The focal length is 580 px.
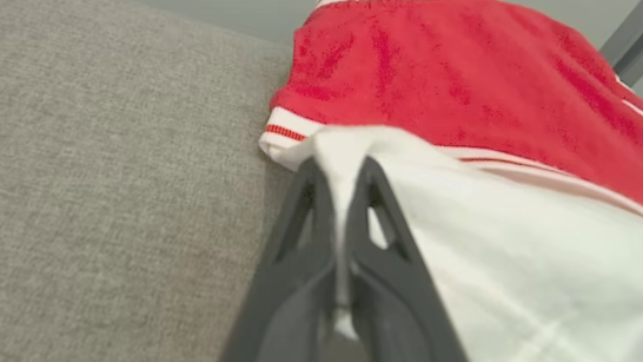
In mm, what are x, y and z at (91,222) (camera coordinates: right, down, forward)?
(-56, 10, 146)

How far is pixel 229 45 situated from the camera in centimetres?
22.0

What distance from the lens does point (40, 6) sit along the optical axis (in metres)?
0.196

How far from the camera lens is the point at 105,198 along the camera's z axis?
0.499 feet

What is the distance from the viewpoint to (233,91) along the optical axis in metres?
0.200

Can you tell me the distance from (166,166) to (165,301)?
4.3cm

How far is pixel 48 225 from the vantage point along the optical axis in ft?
0.466

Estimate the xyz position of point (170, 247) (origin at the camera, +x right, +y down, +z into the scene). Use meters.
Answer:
(-0.038, 0.016, 0.149)

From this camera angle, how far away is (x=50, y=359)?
0.122 metres

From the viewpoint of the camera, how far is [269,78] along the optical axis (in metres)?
0.212

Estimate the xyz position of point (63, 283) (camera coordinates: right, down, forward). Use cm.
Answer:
(-5.7, 2.3, 13.4)

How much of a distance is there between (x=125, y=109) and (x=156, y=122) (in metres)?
0.010

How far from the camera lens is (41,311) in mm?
128

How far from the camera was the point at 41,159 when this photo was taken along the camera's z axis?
0.154 metres

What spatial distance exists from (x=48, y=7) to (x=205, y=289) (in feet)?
0.396

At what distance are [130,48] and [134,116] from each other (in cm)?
3.4
